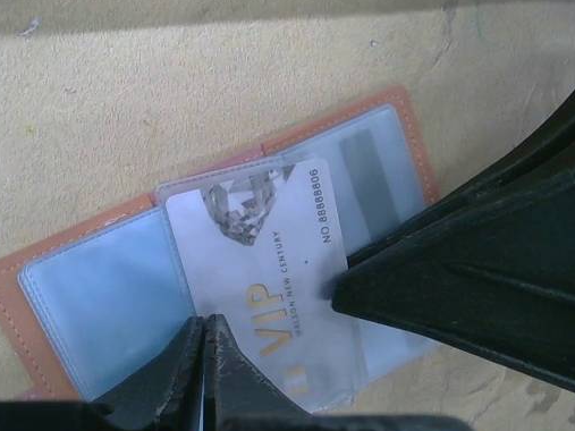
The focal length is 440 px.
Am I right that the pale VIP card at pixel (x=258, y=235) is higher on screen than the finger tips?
Yes.
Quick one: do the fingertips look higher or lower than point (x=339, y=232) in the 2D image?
In the 2D image, the fingertips appear lower than point (x=339, y=232).
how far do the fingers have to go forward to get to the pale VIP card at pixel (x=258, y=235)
Estimated 2.7 centimetres.
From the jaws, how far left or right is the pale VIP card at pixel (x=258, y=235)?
1.8 centimetres right to line up with the pale VIP card at pixel (x=258, y=235).
